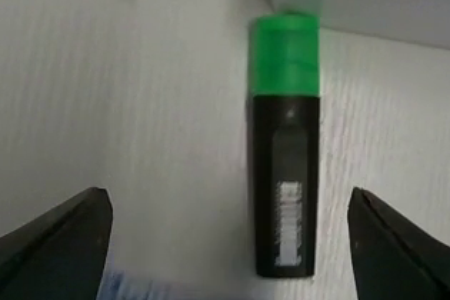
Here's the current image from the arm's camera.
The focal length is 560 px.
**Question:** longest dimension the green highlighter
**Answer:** 4.1 in.

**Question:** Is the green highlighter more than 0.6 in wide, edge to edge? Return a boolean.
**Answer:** True

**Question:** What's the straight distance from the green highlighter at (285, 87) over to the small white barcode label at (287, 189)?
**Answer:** 1.6 in.

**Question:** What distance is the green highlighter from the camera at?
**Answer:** 8.6 in.

